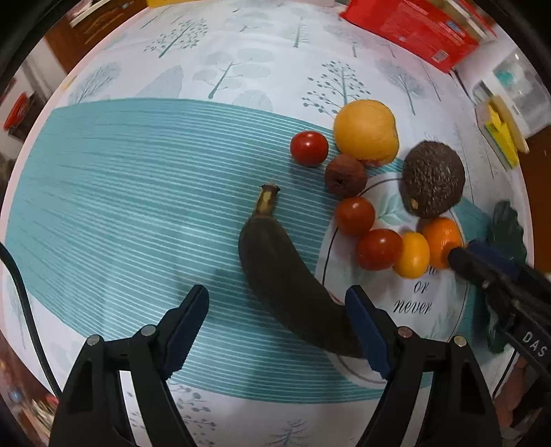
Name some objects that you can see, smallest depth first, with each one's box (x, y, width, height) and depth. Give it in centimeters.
dark green cucumber: [239, 185, 124, 173]; 10.6 cm
yellow round fruit: [333, 100, 66, 67]; 11.3 cm
dark avocado: [403, 141, 62, 77]; 11.5 cm
red cherry tomato: [355, 228, 48, 42]; 11.6 cm
yellow round fruit: [393, 232, 37, 47]; 12.1 cm
red cherry tomato: [290, 131, 39, 35]; 12.1 cm
brown wrinkled fruit: [324, 154, 43, 44]; 12.1 cm
red cherry tomato: [335, 197, 40, 40]; 12.2 cm
small orange fruit: [422, 217, 41, 52]; 12.5 cm

